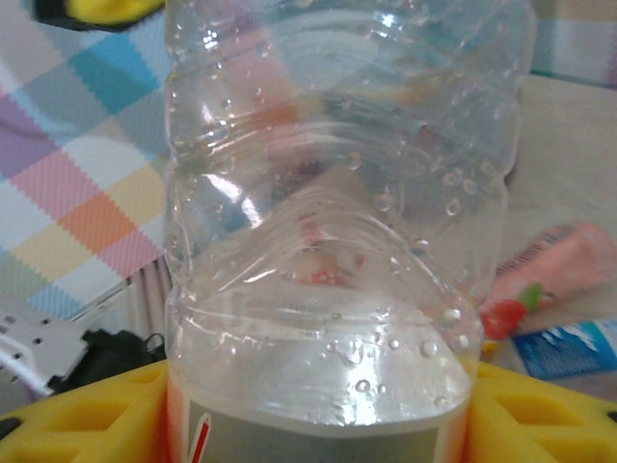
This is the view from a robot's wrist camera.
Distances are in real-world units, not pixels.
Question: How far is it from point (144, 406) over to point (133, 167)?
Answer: 61.3cm

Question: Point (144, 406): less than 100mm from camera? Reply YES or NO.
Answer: YES

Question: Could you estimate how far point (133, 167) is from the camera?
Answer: 61.1cm

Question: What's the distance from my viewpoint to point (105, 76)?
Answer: 53.3cm

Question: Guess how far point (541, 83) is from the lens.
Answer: 62.1cm

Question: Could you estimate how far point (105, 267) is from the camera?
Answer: 67.7cm

